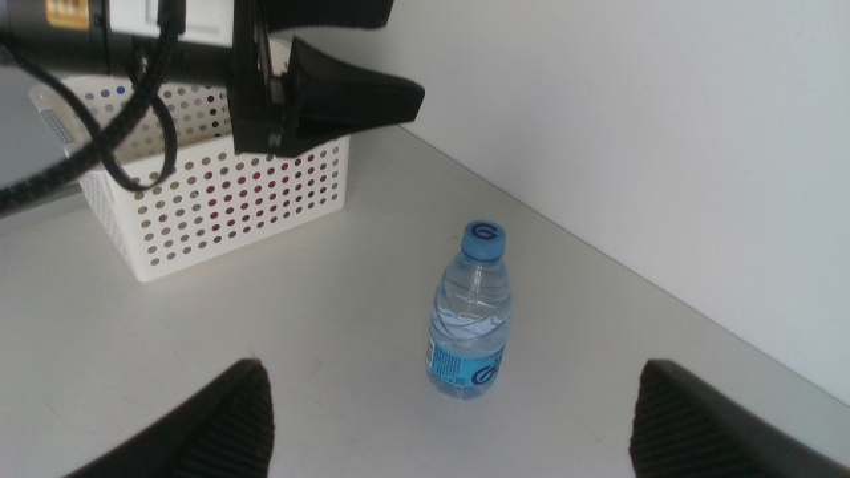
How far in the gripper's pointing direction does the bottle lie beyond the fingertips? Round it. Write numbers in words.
Thirty-one centimetres.
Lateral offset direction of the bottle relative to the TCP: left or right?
Right.
